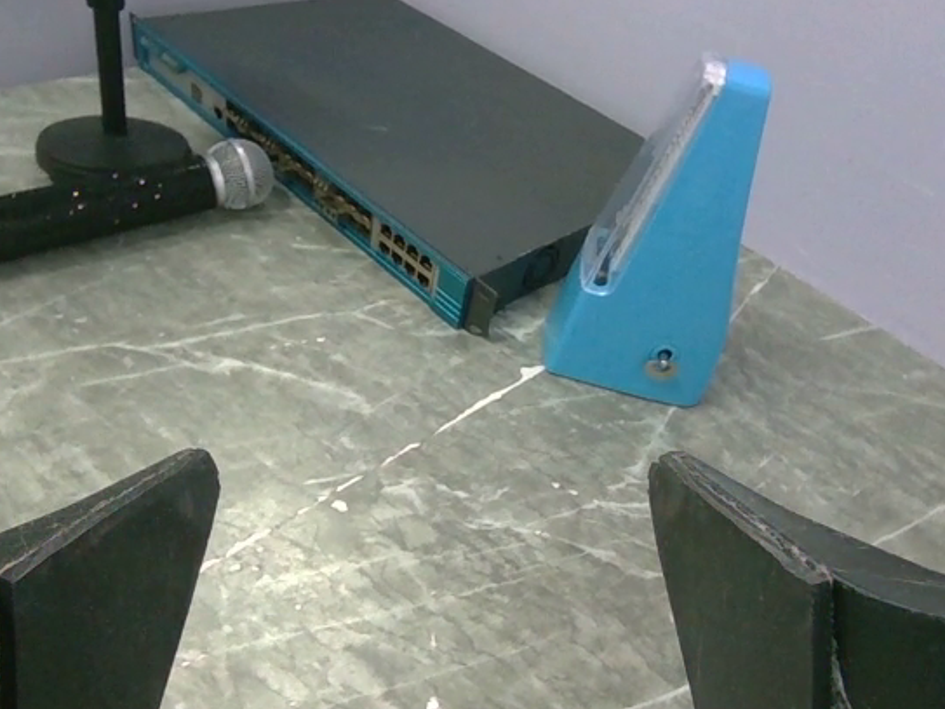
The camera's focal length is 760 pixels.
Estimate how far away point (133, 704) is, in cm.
11.3
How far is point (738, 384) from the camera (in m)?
0.52
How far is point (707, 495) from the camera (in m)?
0.12
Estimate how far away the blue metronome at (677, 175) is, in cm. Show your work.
Physical size ≈ 20.2 cm
Opposite edges: (620, 390), (710, 55)
Size in pixels = √((710 - 620)² + (390 - 55)²) = 347 px
Distance = focal length × physical size / size in pixels = 760 × 20.2 / 347 = 44.2 cm
